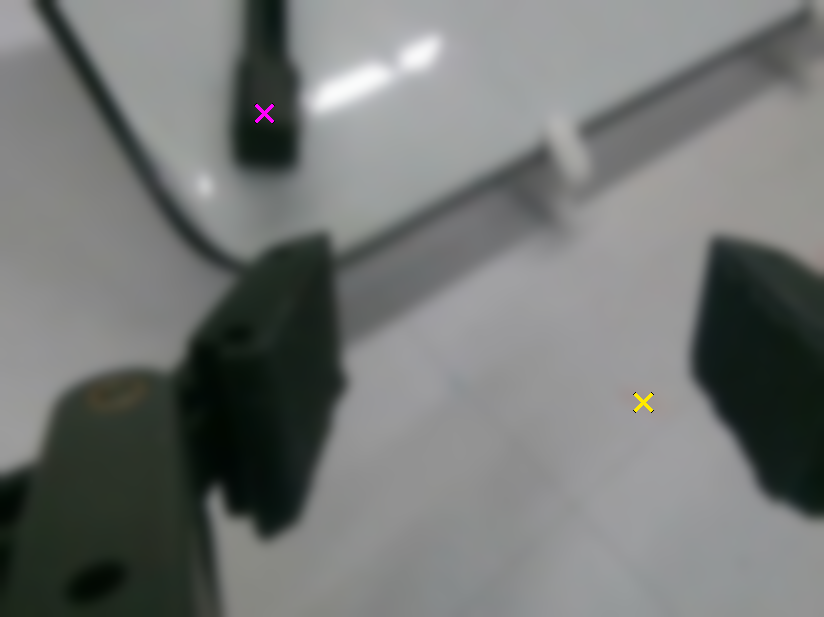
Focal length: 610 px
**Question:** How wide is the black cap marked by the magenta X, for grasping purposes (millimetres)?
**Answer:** 14

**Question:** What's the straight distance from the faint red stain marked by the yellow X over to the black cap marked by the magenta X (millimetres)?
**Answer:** 134

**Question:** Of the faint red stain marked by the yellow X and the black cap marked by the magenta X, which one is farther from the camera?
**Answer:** faint red stain

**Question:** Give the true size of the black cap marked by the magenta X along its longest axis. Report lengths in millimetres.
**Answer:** 26

